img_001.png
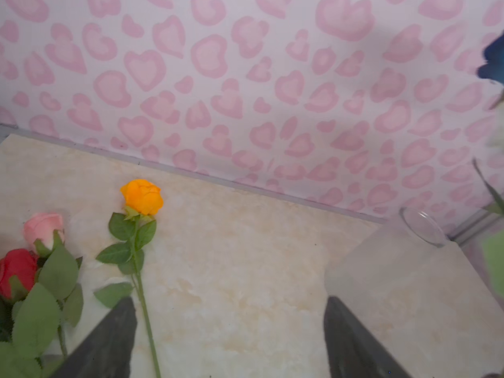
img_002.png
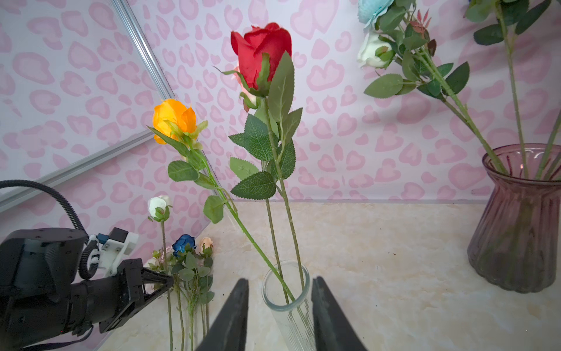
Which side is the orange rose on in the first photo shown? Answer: left
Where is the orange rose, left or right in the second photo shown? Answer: left
